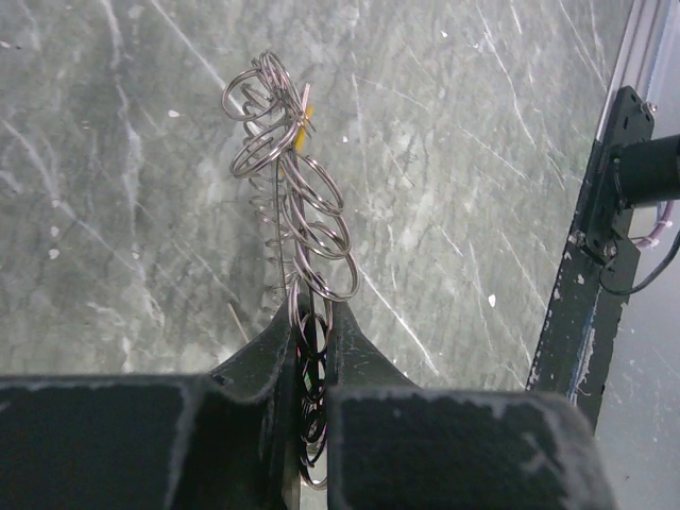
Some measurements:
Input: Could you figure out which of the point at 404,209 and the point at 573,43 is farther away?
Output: the point at 573,43
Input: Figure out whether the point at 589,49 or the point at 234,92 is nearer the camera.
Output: the point at 234,92
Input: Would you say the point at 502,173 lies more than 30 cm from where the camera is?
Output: yep
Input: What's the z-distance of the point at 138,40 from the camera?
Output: 22 cm
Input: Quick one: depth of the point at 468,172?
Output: 34 cm
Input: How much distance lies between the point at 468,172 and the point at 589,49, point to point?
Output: 24 cm
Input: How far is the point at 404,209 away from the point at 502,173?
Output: 11 cm
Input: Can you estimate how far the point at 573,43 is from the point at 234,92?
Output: 37 cm
